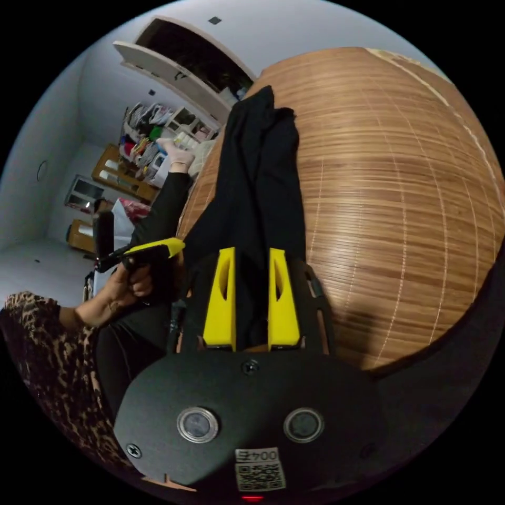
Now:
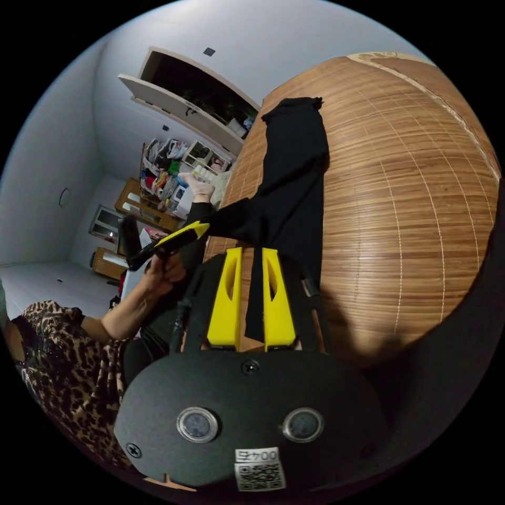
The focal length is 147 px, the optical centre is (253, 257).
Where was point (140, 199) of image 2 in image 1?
[118, 166]
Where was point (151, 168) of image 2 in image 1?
[132, 133]
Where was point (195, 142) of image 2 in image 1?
[181, 108]
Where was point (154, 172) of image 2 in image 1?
[134, 138]
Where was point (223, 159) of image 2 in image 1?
[210, 127]
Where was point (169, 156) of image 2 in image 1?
[151, 121]
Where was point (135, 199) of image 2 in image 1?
[113, 166]
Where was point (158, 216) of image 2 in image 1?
[135, 184]
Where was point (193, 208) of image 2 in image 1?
[169, 179]
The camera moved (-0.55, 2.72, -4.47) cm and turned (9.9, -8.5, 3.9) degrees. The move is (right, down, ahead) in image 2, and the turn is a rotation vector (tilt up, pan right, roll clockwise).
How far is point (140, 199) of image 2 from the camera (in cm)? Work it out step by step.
Match in image 1: (118, 166)
Lens distortion: too large to triangulate
Depth ~ 322.3 cm
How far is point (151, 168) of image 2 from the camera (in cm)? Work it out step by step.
Match in image 1: (132, 133)
Lens distortion: too large to triangulate
Depth ~ 200.9 cm
